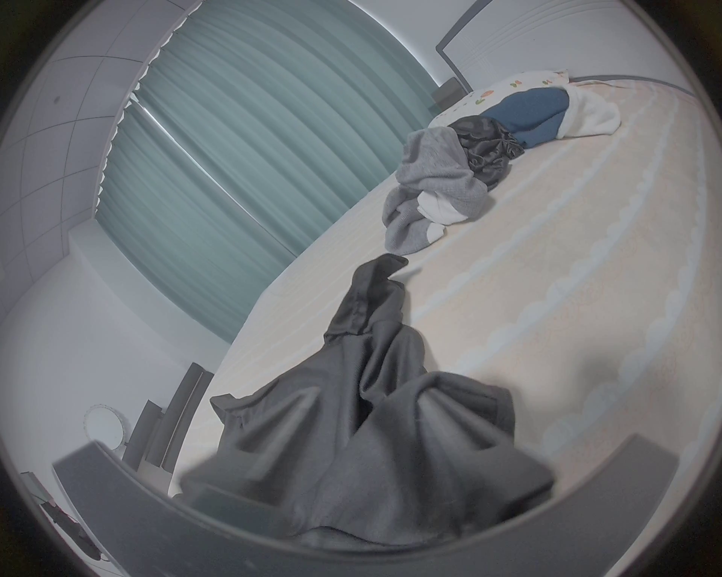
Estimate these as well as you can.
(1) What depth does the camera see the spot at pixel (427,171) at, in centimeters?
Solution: Approx. 24.5 cm.
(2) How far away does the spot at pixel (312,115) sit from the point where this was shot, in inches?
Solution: Approx. 40.1 in.
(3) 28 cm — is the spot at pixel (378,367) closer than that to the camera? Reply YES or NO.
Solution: YES.
